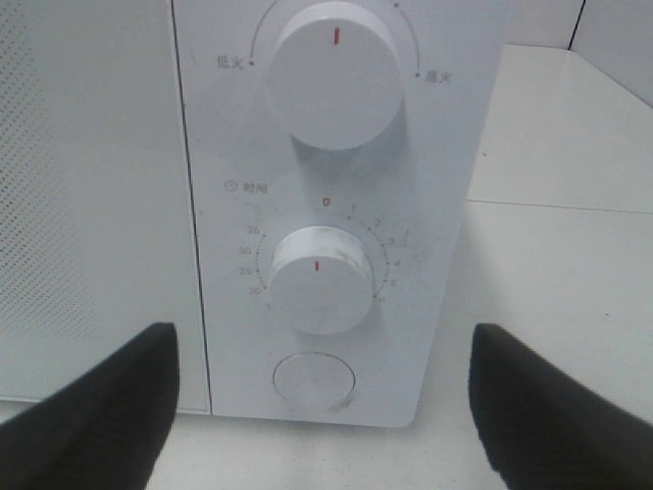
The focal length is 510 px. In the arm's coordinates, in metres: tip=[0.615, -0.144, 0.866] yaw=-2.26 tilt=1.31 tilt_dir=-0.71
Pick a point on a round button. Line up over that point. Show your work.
Round button: at (334, 77)
Going straight down, the gripper lands: below the picture
Gap right in the picture ≈ -0.003 m
Gap up in the picture ≈ 0.052 m
Picture right, in the arm's axes = (cos(yaw), sin(yaw)) = (cos(-2.26), sin(-2.26)) = (-0.636, -0.772)
Picture up, in the arm's axes = (-sin(yaw), cos(yaw)) = (0.772, -0.636)
Move = gap right × picture right + gap up × picture up = -0.003 × (-0.636, -0.772) + 0.052 × (0.772, -0.636) = (0.042, -0.031) m
Target = tip + move = (0.615, -0.144) + (0.042, -0.031) = (0.657, -0.175) m
Distance to move = √(0.042² + (-0.031)²) = 0.052 m
Lined up before the move (within 0.02 m)? 0.052 ≥ 0.02, so no
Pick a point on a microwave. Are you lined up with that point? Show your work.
Microwave: at (239, 173)
Going straight down, the gripper lands: below the picture
Gap right in the picture ≈ -0.030 m
Gap up in the picture ≈ 0.068 m
Picture right, in the arm's axes = (cos(yaw), sin(yaw)) = (cos(-2.26), sin(-2.26)) = (-0.636, -0.772)
Picture up, in the arm's axes = (-sin(yaw), cos(yaw)) = (0.772, -0.636)
Move = gap right × picture right + gap up × picture up = -0.030 × (-0.636, -0.772) + 0.068 × (0.772, -0.636) = (0.072, -0.020) m
Target = tip + move = (0.615, -0.144) + (0.072, -0.020) = (0.687, -0.164) m
Distance to move = √(0.072² + (-0.020)²) = 0.075 m
Lined up (within 0.02 m)? 0.075 ≥ 0.02, so no
